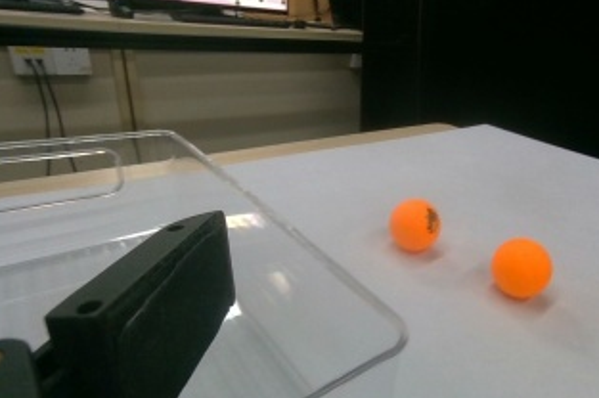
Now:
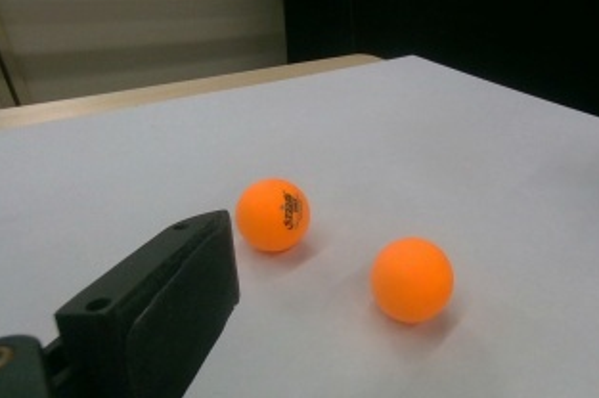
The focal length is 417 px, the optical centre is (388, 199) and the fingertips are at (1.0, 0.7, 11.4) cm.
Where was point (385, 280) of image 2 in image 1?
[503, 266]
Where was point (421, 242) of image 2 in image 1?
[529, 240]
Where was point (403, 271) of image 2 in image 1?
[519, 257]
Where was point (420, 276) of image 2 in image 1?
[529, 263]
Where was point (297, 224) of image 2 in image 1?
[435, 230]
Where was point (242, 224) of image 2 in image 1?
[394, 230]
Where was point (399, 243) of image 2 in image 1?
[513, 241]
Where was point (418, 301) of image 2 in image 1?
[528, 281]
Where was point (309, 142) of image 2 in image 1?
[418, 184]
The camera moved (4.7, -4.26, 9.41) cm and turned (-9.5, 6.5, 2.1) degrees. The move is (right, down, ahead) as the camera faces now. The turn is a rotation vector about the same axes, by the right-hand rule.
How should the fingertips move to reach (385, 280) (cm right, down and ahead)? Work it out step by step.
Same point in image 1: (503, 266)
Lens distortion: small
Corrected for the turn = (503, 266) rotated by (9.5, -6.5, -2.1) degrees = (453, 192)
Shift in y = 192 − 280 = -88 px
Pixels from centre = 192 − 199 = -7 px
Depth = (focal length × move down − pixels from centre × move ahead) ÷ shift = (417 × (-4.26) − (-7) × 9.41) ÷ (-88) = (-1776.42 − (-65.87)) ÷ (-88) = -1710.55 ÷ (-88) = 19.4 cm
Right of the camera = (x − centre x) × depth ÷ focal length = (385 − 388) × 19.4 ÷ 417 = -0.1 cm
Down from the camera = (y − centre y) × depth ÷ focal length = (280 − 199) × 19.4 ÷ 417 = 3.8 cm
From the fingertips = (right, down, depth) − fingertips = (-0.1, 3.8, 19.4) − (1.0, 0.7, 11.4) = (-1.1, 3.1, 8.0) cm
Between the fingers? no
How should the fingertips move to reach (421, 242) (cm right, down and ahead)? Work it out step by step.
Same point in image 1: (529, 240)
Lens distortion: small
Corrected for the turn = (529, 240) rotated by (9.5, -6.5, -2.1) degrees = (478, 166)
Shift in y = 166 − 242 = -76 px
Pixels from centre = 166 − 199 = -33 px
Depth = (focal length × move down − pixels from centre × move ahead) ÷ shift = (417 × (-4.26) − (-33) × 9.41) ÷ (-76) = (-1776.42 − (-310.53)) ÷ (-76) = -1465.89 ÷ (-76) = 19.3 cm
Right of the camera = (x − centre x) × depth ÷ focal length = (421 − 388) × 19.3 ÷ 417 = 1.5 cm
Down from the camera = (y − centre y) × depth ÷ focal length = (242 − 199) × 19.3 ÷ 417 = 2.0 cm
From the fingertips = (right, down, depth) − fingertips = (1.5, 2.0, 19.3) − (1.0, 0.7, 11.4) = (0.5, 1.3, 7.9) cm
Between the fingers? no
